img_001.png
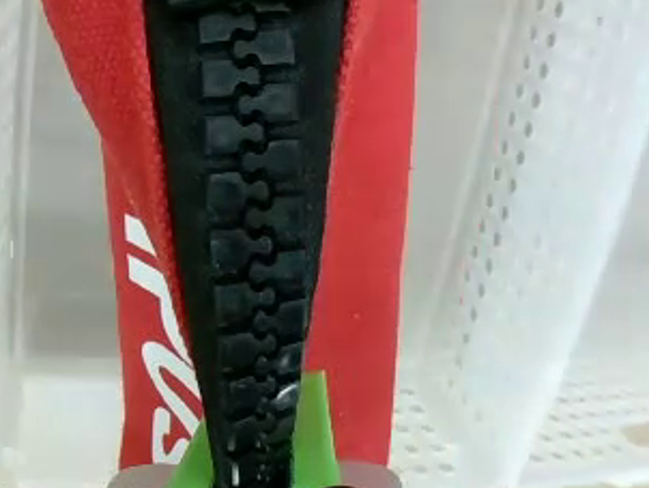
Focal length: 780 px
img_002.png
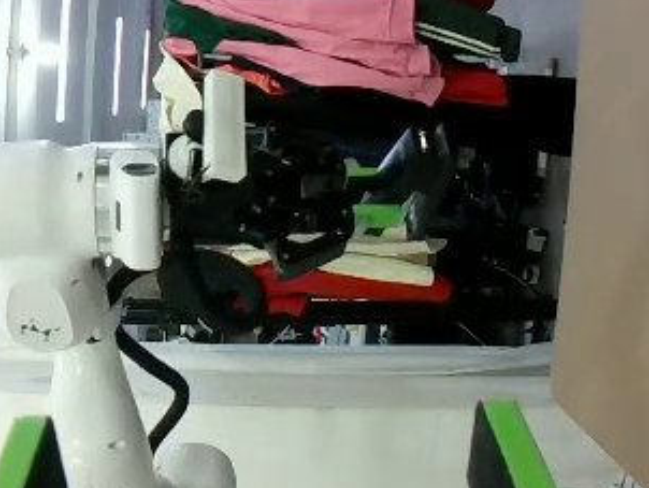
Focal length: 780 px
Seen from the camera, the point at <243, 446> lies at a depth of 184.0 cm.
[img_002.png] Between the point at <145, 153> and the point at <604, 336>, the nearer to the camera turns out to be the point at <145, 153>.
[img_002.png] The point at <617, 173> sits 91.4 cm from the camera.
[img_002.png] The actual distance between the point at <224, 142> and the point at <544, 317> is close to 220.1 cm.
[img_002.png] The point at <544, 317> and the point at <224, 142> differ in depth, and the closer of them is the point at <224, 142>.
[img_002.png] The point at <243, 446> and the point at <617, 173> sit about 122.1 cm from each other.
